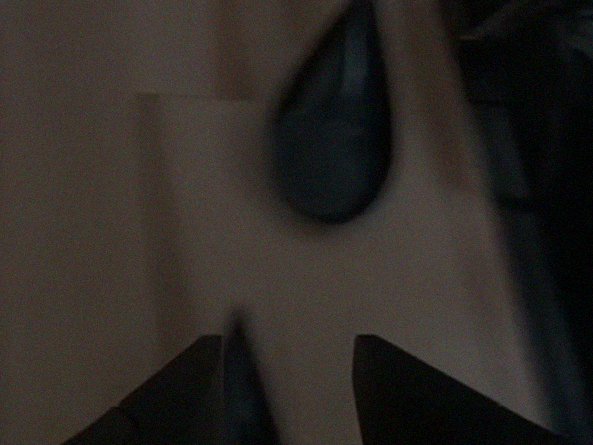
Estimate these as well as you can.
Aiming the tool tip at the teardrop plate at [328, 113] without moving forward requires 2.1 cm to the right and 3.8 cm up.
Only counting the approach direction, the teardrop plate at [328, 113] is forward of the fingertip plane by 11.2 cm.
